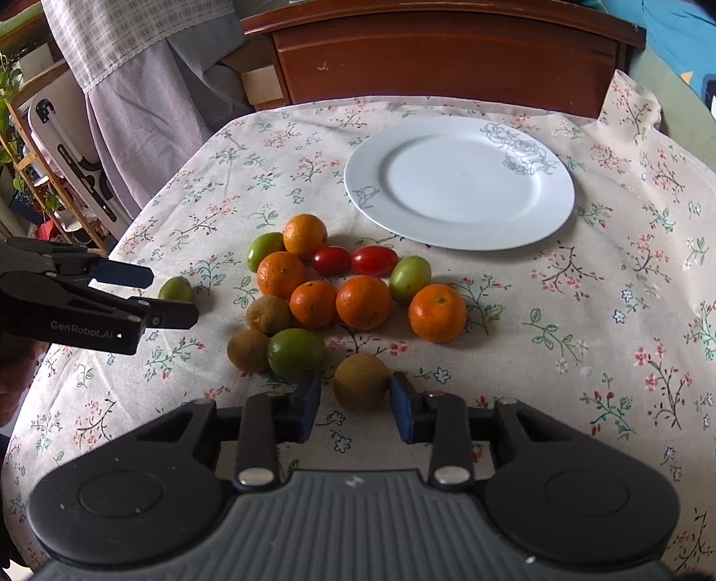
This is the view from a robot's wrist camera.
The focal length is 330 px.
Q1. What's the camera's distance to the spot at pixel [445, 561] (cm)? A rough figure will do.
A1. 4 centimeters

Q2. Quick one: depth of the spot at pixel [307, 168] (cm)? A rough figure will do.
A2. 32 centimeters

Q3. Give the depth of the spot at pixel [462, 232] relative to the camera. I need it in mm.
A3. 224 millimeters

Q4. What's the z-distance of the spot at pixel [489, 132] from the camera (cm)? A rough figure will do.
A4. 30 centimeters

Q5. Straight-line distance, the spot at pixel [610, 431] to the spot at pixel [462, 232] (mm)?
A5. 164 millimeters

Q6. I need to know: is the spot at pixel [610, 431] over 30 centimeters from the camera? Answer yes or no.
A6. no

